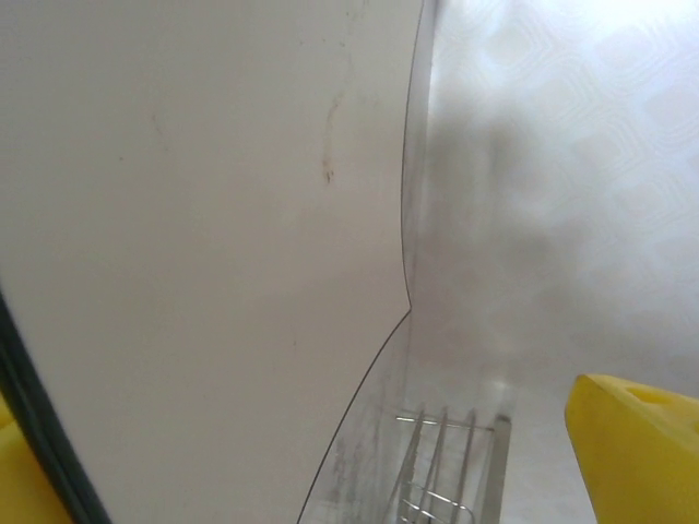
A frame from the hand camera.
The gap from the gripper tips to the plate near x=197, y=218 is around 6 cm.
